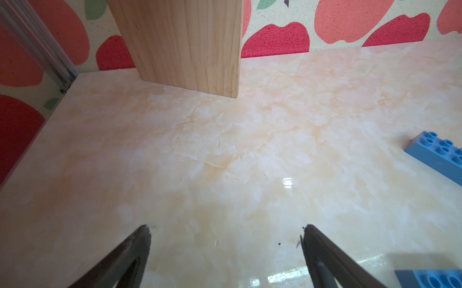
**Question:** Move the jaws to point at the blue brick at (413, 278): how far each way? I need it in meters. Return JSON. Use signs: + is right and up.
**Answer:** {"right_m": 0.155, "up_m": -0.070}

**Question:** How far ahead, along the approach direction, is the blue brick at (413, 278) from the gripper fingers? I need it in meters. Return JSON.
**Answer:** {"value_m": 0.010}

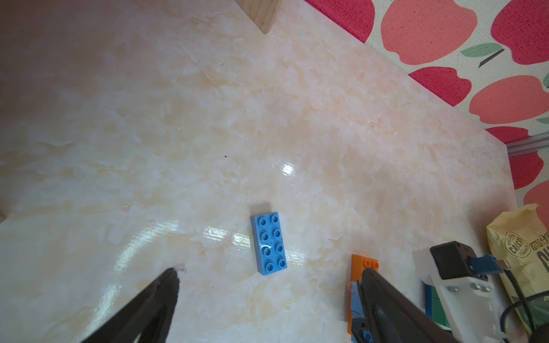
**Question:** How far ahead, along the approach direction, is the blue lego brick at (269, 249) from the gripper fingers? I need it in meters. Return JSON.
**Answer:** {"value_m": 0.098}

